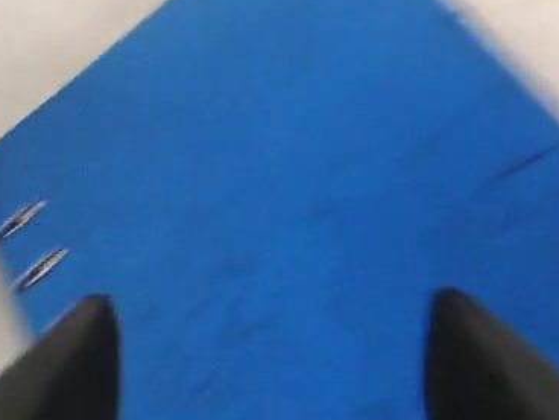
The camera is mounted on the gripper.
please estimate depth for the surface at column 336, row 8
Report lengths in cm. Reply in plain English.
The distance between the lens and the surface at column 336, row 8 is 21 cm.
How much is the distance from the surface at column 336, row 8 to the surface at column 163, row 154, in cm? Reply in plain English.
A straight line from the surface at column 336, row 8 to the surface at column 163, row 154 would be 7 cm long.
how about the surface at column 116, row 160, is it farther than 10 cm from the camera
Yes.
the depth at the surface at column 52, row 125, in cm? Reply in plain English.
The estimated depth of the surface at column 52, row 125 from the camera is 24 cm.
